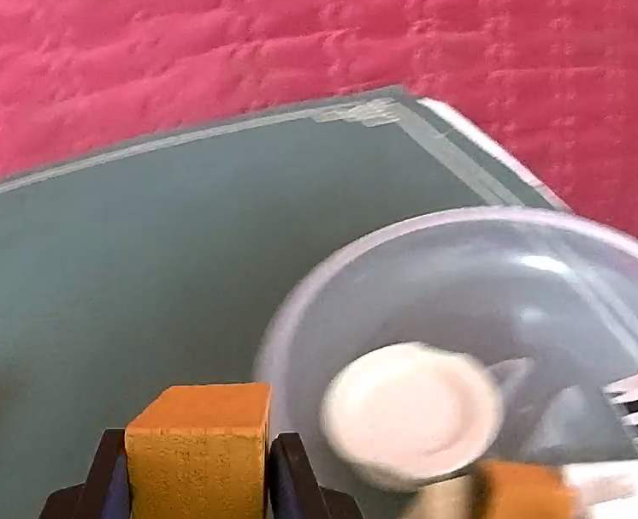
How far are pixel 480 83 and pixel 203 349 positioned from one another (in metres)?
0.497

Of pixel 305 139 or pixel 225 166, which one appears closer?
pixel 225 166

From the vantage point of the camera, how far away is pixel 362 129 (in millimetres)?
481

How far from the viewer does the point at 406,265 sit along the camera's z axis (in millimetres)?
269

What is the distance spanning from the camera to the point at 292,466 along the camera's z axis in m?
0.101

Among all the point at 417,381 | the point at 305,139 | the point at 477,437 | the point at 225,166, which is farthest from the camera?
the point at 305,139

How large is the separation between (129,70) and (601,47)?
60.3 centimetres

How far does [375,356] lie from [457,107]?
47.4cm

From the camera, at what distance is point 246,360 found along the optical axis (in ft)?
0.832

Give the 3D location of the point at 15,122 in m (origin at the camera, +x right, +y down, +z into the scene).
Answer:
(-0.322, -0.160, 0.496)

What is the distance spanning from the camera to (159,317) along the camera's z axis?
11.28 inches

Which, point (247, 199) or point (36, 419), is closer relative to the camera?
point (36, 419)

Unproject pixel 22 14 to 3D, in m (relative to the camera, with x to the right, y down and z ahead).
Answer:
(-0.291, -0.267, 0.447)

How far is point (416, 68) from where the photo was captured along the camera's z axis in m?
0.576

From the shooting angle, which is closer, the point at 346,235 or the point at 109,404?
the point at 109,404

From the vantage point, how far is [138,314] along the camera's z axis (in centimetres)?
29.0

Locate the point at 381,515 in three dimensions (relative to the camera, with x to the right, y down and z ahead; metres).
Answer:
(0.027, 0.092, 0.178)

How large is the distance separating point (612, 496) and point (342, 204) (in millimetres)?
266

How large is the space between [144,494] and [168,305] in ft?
0.666

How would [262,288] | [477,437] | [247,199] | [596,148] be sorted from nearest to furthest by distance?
[477,437]
[262,288]
[247,199]
[596,148]

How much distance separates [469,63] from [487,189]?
28.0 centimetres

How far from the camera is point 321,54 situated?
54.9 cm

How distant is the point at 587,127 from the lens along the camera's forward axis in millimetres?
654
